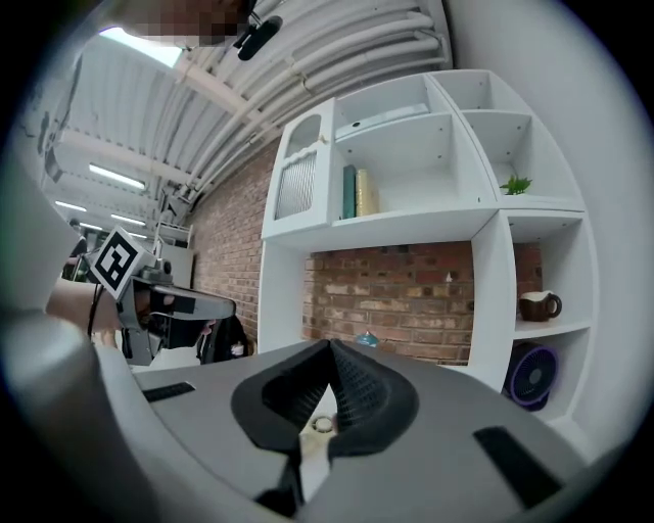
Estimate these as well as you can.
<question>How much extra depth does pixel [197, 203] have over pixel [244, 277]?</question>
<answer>1.56 meters</answer>
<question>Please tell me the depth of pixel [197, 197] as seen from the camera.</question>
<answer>2.59 meters</answer>
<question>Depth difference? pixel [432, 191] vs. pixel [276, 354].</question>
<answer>0.43 meters</answer>
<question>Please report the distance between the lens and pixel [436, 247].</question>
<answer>0.55 meters</answer>
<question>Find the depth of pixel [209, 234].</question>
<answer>1.86 meters</answer>
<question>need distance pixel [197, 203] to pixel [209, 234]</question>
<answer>1.85 meters</answer>
